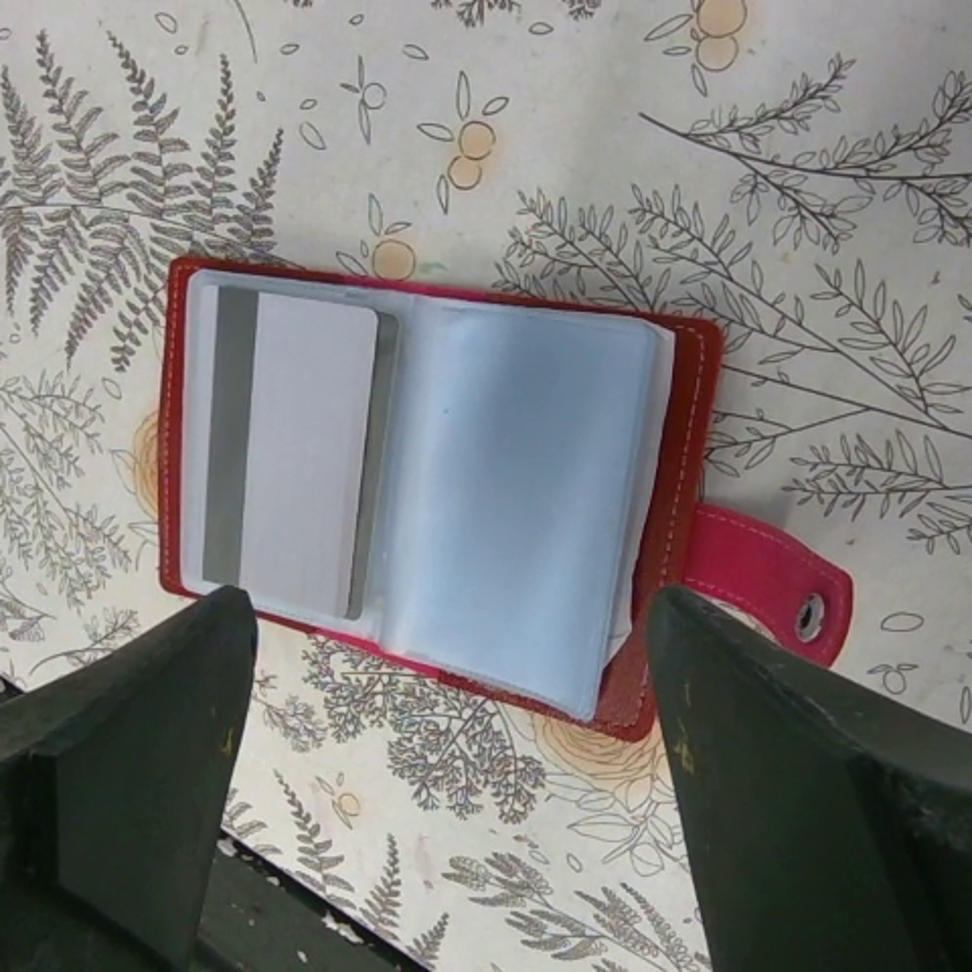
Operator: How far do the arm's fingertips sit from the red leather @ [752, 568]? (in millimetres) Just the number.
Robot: 82
